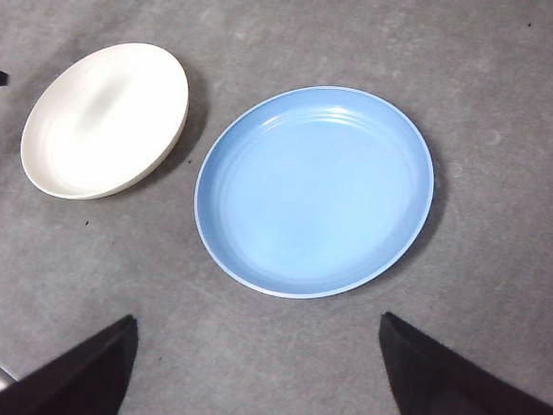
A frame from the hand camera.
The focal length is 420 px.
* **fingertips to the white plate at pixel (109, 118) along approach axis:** 38.7 cm.
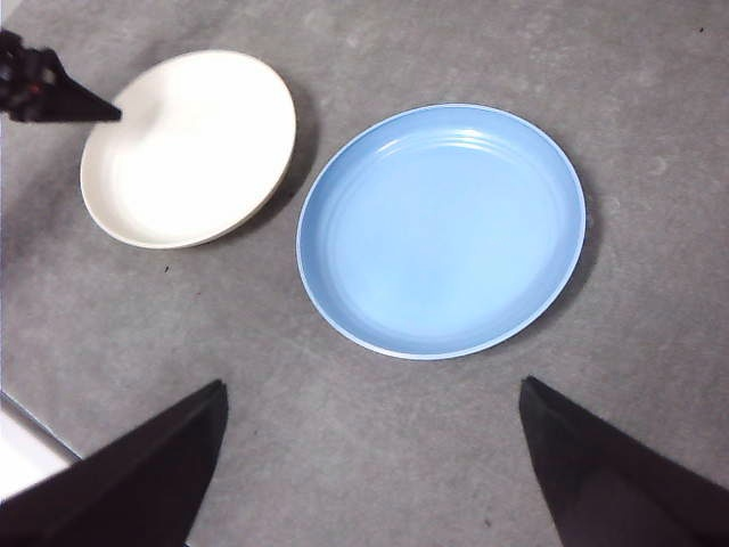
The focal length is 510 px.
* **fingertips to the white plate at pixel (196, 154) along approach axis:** 37.6 cm.
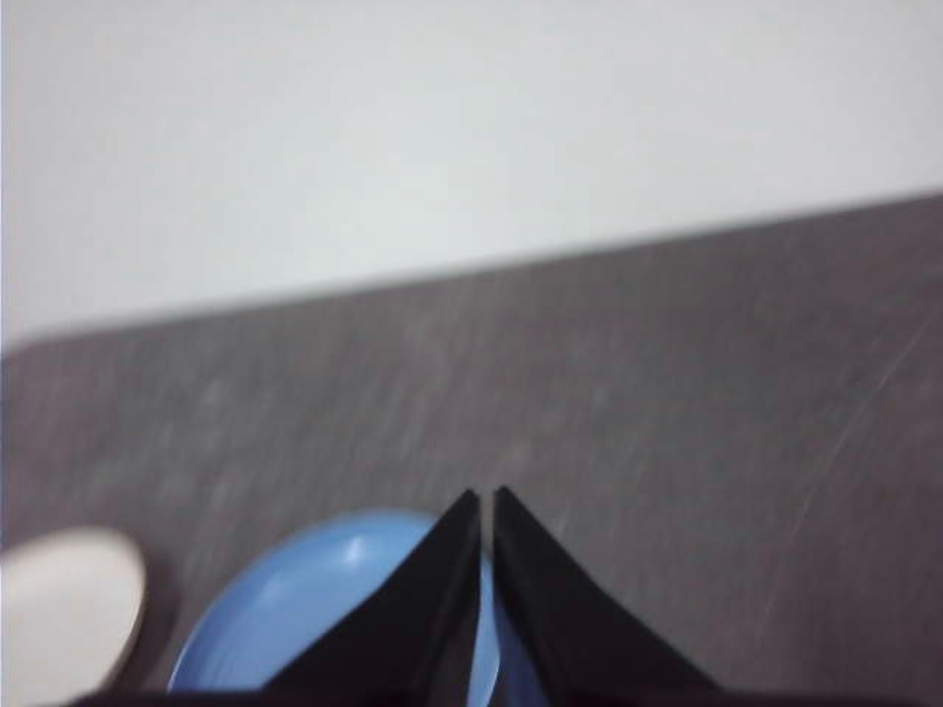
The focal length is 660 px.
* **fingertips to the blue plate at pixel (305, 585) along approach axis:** 25.4 cm.
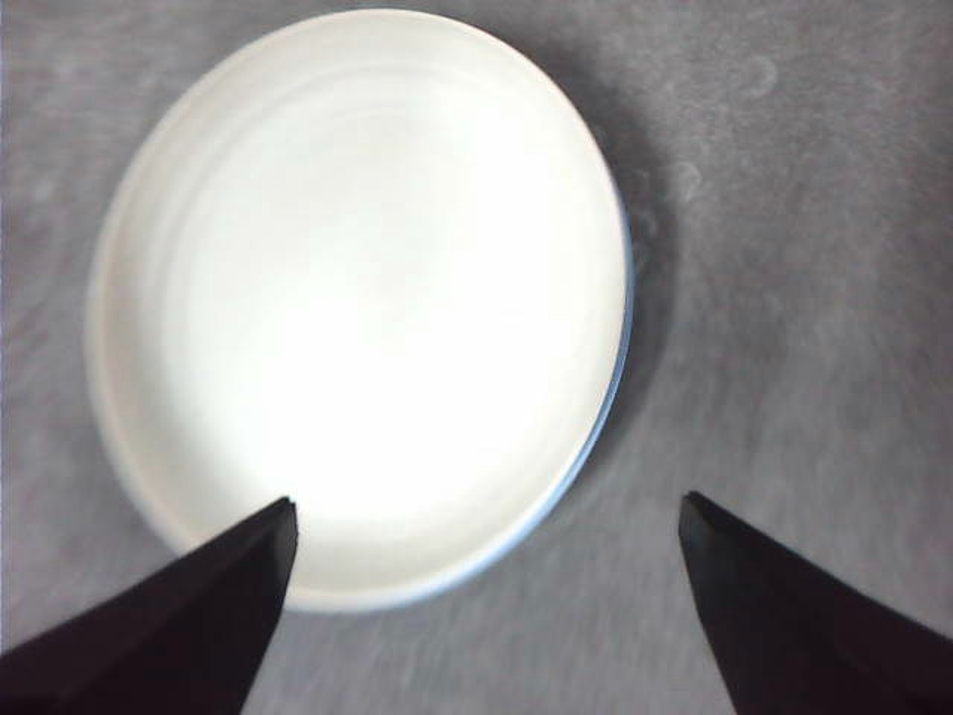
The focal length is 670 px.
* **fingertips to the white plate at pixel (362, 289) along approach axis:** 15.0 cm.
